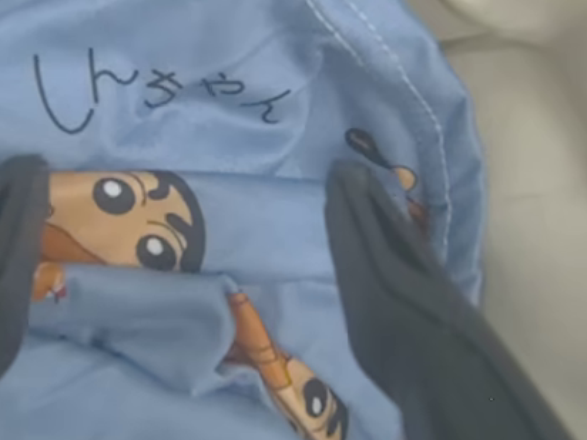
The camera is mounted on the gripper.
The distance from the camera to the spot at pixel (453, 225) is 6.4 inches.
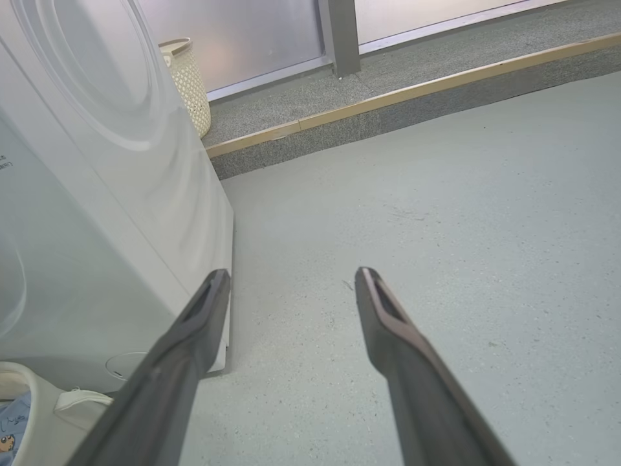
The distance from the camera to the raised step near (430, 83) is 33.4 inches.
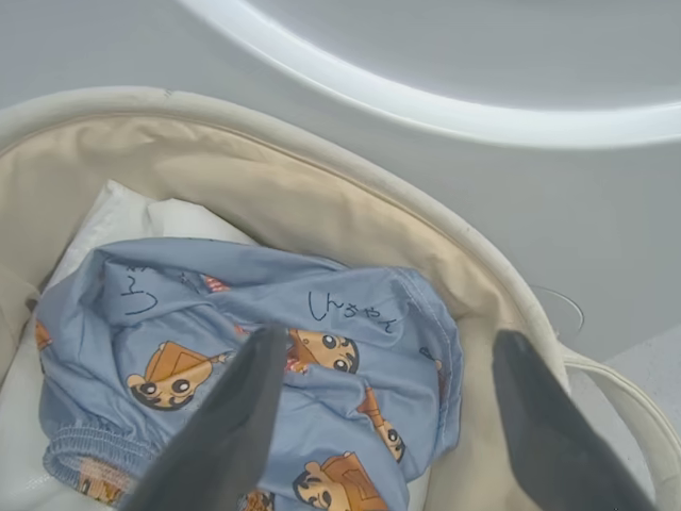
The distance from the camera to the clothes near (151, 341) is 10.7 inches.
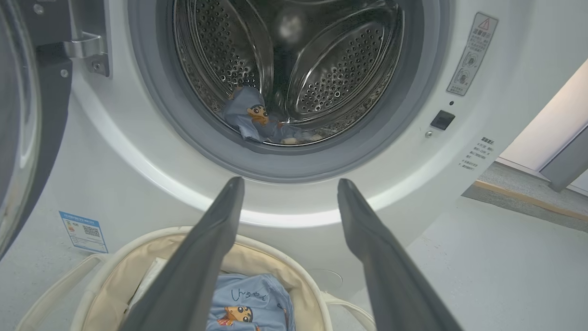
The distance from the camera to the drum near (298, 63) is 21.1 inches.
